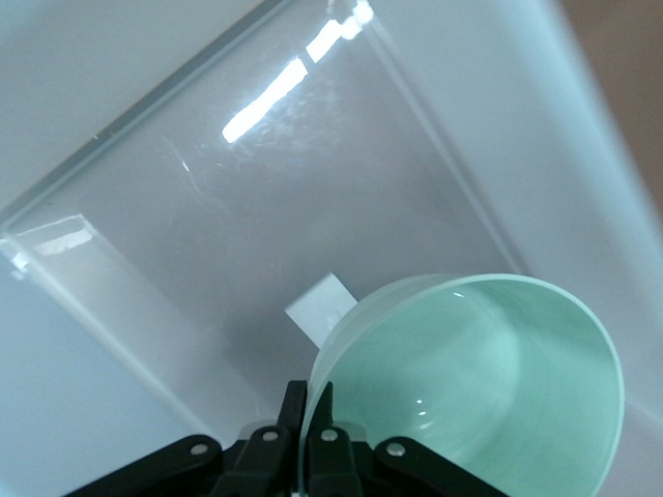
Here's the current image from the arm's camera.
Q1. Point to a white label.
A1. (322, 307)

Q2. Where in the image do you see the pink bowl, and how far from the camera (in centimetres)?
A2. This photo doesn't show any pink bowl.

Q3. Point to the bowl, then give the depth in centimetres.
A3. (488, 393), 19.0 cm

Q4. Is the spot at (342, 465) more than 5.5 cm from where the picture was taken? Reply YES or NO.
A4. YES

